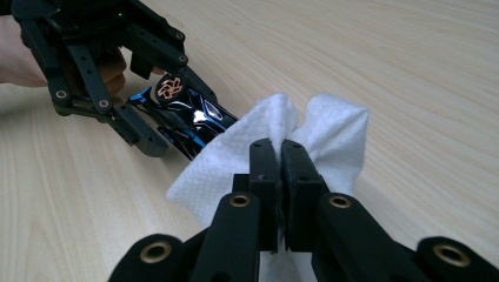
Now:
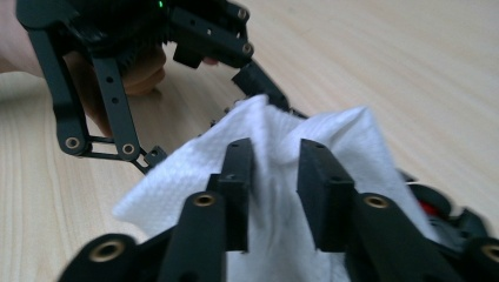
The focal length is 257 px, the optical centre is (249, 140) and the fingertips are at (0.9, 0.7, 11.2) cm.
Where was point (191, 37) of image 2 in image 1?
[141, 43]
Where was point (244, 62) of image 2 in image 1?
[180, 68]
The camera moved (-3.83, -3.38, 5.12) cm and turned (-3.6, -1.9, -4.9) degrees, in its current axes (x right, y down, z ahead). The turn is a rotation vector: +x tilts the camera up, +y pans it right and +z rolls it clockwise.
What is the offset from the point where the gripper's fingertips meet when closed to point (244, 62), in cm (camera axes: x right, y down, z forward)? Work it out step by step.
Match in image 1: (180, 68)
Lens distortion: small
Corrected for the turn = (180, 68) rotated by (3.6, 1.9, 4.9) degrees = (195, 46)
Shift in x = 195 − 244 = -49 px
Pixels from centre = 195 − 249 = -54 px
Depth = (focal length × move right − pixels from centre × move ahead) / shift = (257 × (-3.83) − (-54) × 5.12) / (-49) = (-984.31 − (-276.48)) / (-49) = -707.83 / (-49) = 14.4 cm
Right of the camera = (x − centre x) × depth / focal length = (244 − 249) × 14.4 / 257 = -0.3 cm
Down from the camera = (y − centre y) × depth / focal length = (62 − 140) × 14.4 / 257 = -4.4 cm
From the fingertips = (right, down, depth) − fingertips = (-0.3, -4.4, 14.4) − (0.9, 0.7, 11.2) = (-1.2, -5.1, 3.2) cm
If I closed now, would that point be between the fingertips? no
